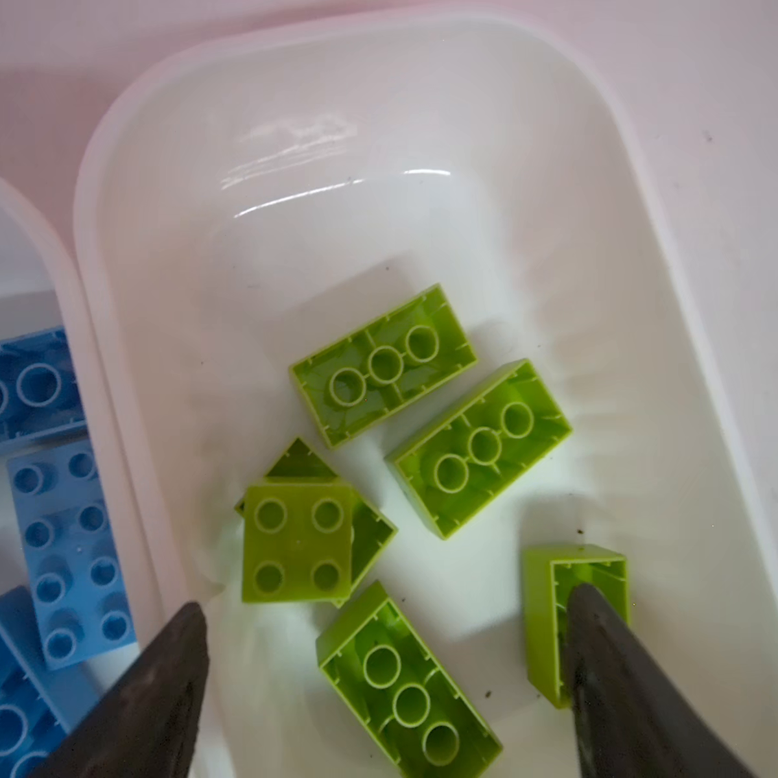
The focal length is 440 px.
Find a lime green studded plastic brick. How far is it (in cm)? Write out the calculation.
Position in the image: (404, 698)
Edge pixels: (364, 726), (442, 666)
Size in pixels = √((442 - 364)² + (726 - 666)²) = 98 px
Actual size ≈ 3.2 cm
Depth = focal length × actual size / size in pixels = 440 × 3.2 / 98 = 14.4 cm
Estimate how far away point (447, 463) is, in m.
0.162
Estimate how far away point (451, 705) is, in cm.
15.2
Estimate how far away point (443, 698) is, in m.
0.152
